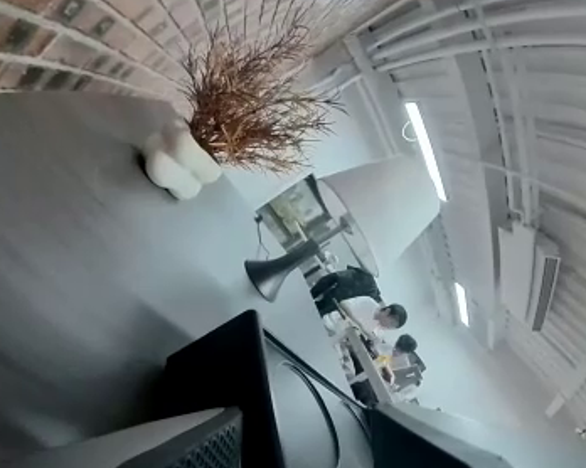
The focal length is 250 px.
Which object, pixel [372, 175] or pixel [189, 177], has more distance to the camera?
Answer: pixel [372, 175]
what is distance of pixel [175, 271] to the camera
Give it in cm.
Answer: 26.1 centimetres
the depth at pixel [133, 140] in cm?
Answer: 34.9 centimetres
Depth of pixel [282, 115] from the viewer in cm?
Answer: 32.6 centimetres
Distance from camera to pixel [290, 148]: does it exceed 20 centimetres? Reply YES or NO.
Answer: YES
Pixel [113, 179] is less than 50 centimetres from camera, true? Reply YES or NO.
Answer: YES
